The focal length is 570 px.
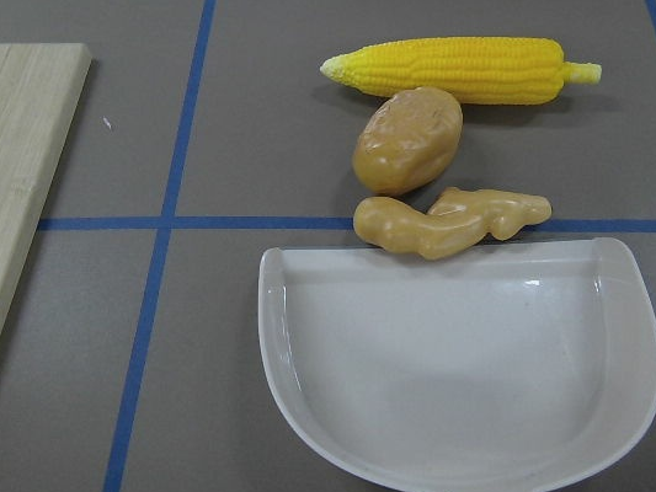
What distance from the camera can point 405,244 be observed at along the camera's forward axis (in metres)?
0.371

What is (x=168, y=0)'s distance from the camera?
529mm

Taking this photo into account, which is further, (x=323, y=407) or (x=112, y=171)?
(x=112, y=171)

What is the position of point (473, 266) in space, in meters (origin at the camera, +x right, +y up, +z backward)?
(0.097, -0.014, -0.382)

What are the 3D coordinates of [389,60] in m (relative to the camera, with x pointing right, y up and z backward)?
(0.046, 0.139, -0.427)

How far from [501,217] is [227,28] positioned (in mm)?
299

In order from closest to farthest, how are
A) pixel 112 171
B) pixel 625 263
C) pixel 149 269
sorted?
pixel 625 263
pixel 149 269
pixel 112 171

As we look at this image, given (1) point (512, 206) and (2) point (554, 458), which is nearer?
(2) point (554, 458)

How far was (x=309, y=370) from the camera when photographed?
35.9 centimetres

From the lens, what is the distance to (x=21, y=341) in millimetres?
381

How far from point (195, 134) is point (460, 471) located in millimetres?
310

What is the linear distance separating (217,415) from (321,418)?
0.064 metres

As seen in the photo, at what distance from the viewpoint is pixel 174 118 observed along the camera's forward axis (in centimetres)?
46.3

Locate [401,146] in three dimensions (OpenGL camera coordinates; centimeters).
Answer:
(4.8, 6.5, -37.2)

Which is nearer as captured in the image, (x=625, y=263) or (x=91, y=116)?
(x=625, y=263)

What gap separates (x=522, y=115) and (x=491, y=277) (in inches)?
5.78

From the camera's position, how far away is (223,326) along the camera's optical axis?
1.240 ft

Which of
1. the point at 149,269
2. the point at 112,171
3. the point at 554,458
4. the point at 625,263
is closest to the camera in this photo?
the point at 554,458

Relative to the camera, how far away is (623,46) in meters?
0.471

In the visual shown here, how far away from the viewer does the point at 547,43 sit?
41.8 cm

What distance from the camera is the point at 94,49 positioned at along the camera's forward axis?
1.655ft

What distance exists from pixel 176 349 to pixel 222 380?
3.7 cm

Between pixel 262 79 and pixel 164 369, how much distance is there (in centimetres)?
24.9
